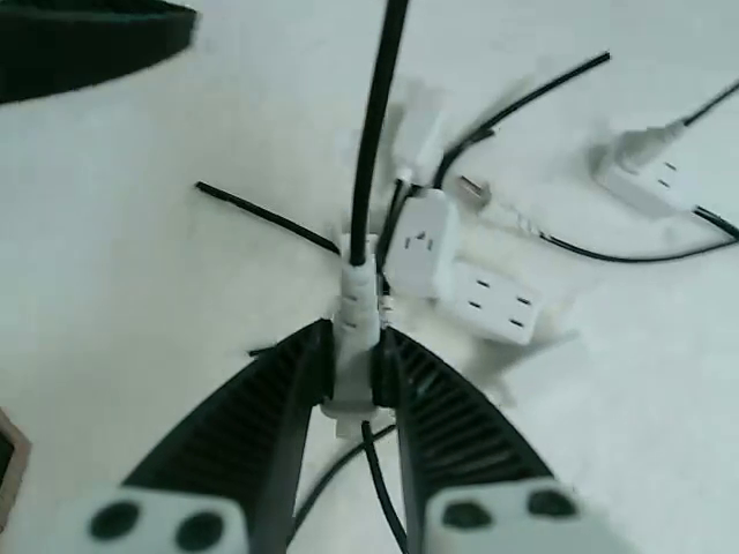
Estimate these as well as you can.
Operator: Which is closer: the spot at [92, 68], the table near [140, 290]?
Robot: The nearer one is the spot at [92, 68].
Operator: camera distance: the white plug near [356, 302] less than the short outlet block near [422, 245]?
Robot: Yes
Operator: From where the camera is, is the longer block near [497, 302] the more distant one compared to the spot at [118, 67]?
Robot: Yes
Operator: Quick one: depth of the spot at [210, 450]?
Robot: About 8.9 centimeters from the camera.
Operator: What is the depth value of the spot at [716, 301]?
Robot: Its depth is about 29.7 centimeters.
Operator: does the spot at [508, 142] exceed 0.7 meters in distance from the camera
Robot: No
